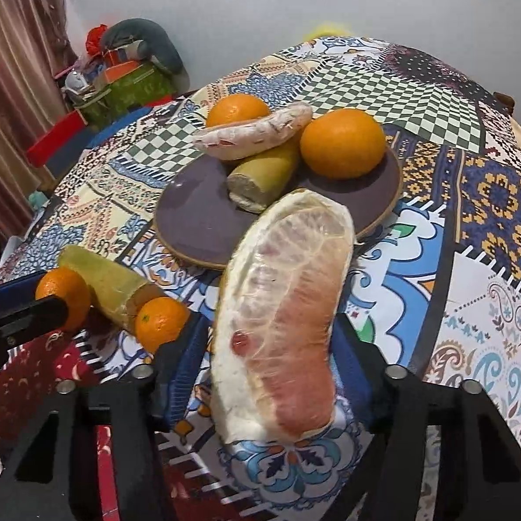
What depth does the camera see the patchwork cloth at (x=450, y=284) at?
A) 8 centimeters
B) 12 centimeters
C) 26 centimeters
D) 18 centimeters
B
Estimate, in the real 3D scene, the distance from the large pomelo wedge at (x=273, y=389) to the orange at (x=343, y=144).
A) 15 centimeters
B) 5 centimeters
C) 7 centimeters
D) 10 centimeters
A
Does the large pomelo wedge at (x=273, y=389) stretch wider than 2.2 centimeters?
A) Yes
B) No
A
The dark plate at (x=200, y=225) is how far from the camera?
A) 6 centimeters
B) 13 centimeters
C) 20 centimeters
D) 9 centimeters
C
